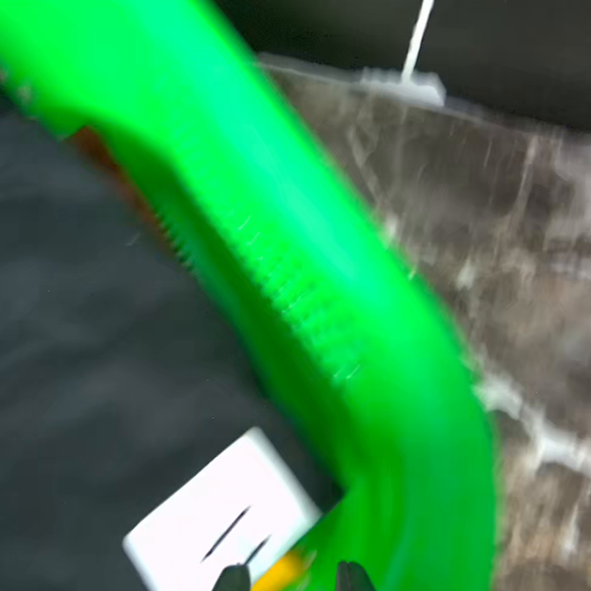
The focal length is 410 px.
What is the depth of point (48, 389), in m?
0.144
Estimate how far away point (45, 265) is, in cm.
15.6
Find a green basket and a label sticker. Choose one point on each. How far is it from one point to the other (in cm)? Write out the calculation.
Green basket: at (115, 51), depth ~ 15.5 cm
Label sticker: at (237, 516), depth ~ 12.3 cm
Offset across the image ~ 16.0 cm
Depth offset = 15.5 - 12.3 = 3.2 cm
Straight-line distance = sqrt(offset across the image**2 + depth offset**2) = sqrt(16.0**2 + 3.2**2) = 16.3 cm
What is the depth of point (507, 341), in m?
0.194
